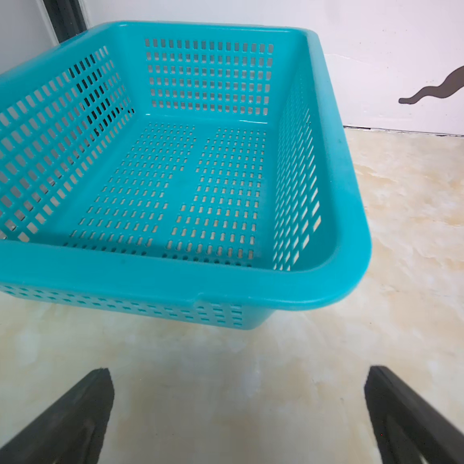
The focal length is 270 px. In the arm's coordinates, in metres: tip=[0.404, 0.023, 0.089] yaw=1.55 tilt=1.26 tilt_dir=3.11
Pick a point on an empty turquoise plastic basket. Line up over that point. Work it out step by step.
Empty turquoise plastic basket: at (138, 268)
Going straight down, the gripper lands at: (231, 437)
Gap right in the image ≈ -0.035 m
Gap up in the image ≈ 0.029 m
Image right, in the arm's axes = (cos(yaw), sin(yaw)) = (cos(1.55), sin(1.55)) = (0.021, 1.000)
Image up, in the arm's axes = (-sin(yaw), cos(yaw)) = (-1.000, 0.021)
Move = gap right × image right + gap up × image up = -0.035 × (0.021, 1.000) + 0.029 × (-1.000, 0.021) = (-0.030, -0.034) m
Goal = tip + move = (0.404, 0.023) + (-0.030, -0.034) = (0.374, -0.011) m
Distance to move = √((-0.030)² + (-0.034)²) = 0.045 m
Lined up to begin with (within 0.02 m)? 0.045 ≥ 0.02, so no
